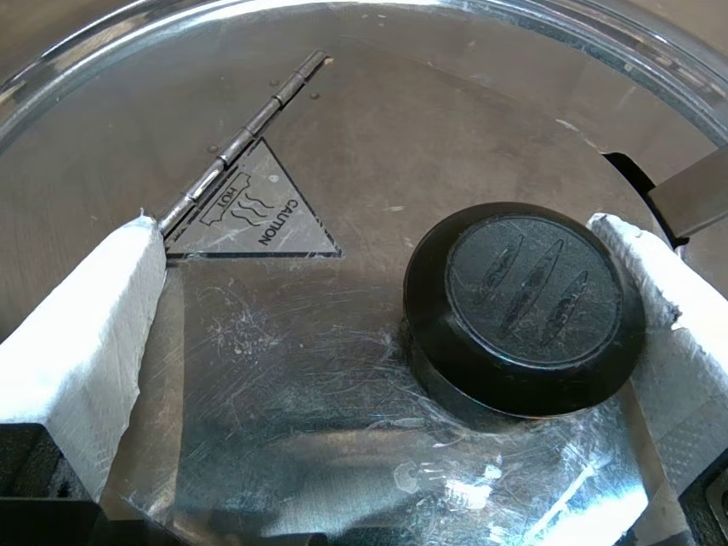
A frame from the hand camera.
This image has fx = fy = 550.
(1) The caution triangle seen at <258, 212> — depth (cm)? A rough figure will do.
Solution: 13 cm
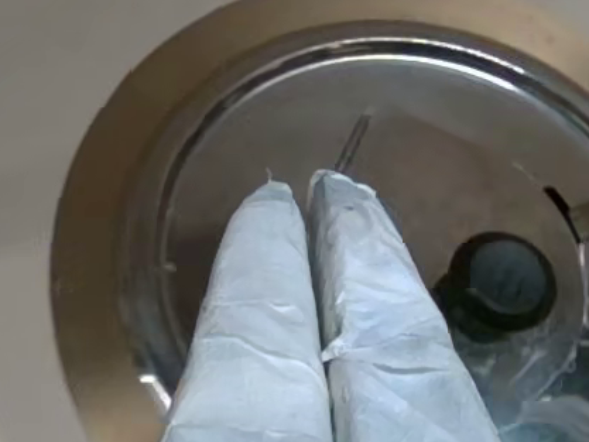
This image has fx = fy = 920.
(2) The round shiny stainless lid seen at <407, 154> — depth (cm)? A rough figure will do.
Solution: 41 cm
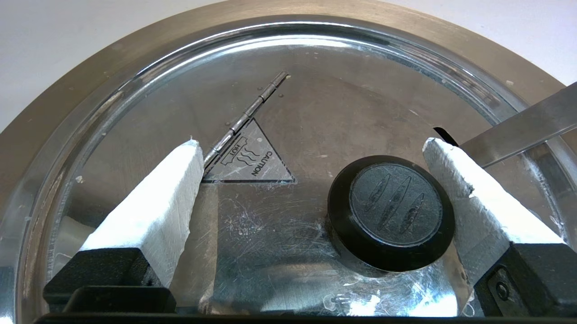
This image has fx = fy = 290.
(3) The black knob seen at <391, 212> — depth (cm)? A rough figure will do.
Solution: 10 cm
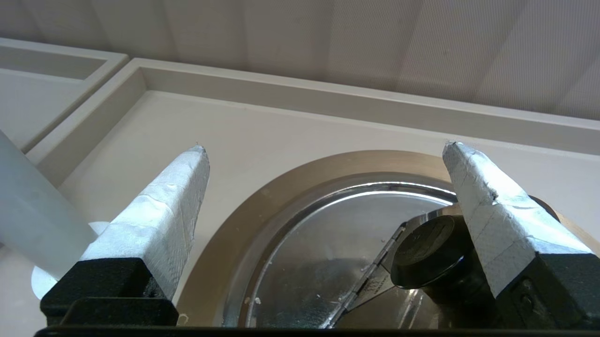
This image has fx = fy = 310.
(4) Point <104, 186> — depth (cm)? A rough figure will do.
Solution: 21 cm
